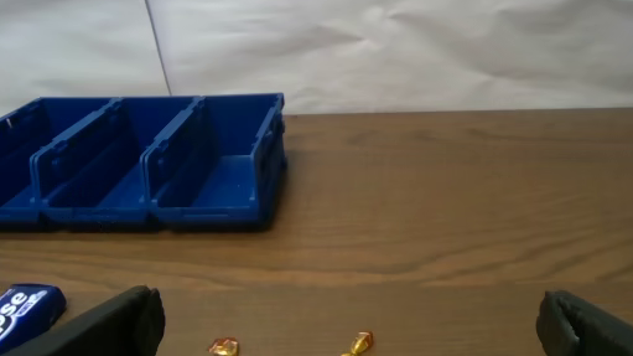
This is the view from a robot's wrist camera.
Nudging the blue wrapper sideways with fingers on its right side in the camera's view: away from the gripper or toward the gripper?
away from the gripper
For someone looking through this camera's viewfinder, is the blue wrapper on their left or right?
left
